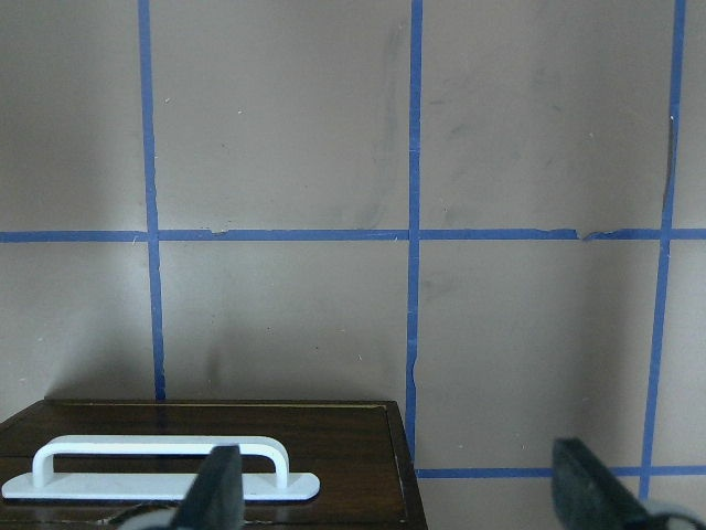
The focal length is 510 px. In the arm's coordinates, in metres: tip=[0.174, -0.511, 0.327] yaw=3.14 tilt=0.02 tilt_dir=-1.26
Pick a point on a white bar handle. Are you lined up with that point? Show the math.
White bar handle: at (86, 444)
Where the gripper would land: (371, 298)
Offset right in the picture: about -0.196 m
Offset up in the picture: about -0.071 m
Picture right, in the arm's axes = (cos(yaw), sin(yaw)) = (cos(3.14), sin(3.14)) = (-1.000, 0.002)
Picture up, in the arm's axes = (-sin(yaw), cos(yaw)) = (-0.002, -1.000)
Move = offset right * picture right + offset up * picture up = -0.196 * (-1.000, 0.002) + (-0.071) * (-0.002, -1.000) = (0.196, 0.071) m
Target = tip + move = (0.174, -0.511) + (0.196, 0.071) = (0.370, -0.440) m
Length of the move = sqrt(0.196^2 + 0.071^2) = 0.208 m
Lined up (within 0.02 m)? 0.208 >= 0.02, so no
